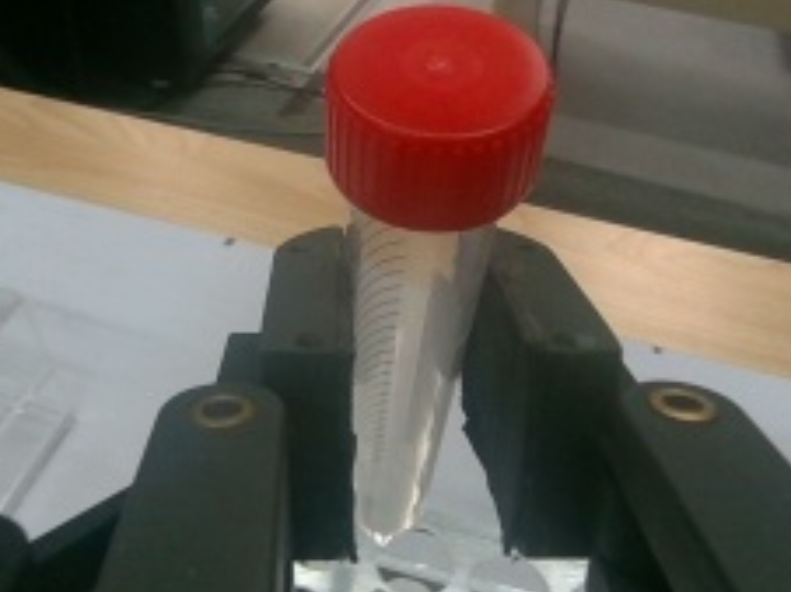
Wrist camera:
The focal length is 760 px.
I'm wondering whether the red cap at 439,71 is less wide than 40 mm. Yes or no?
Yes.
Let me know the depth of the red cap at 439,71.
6.1 cm.
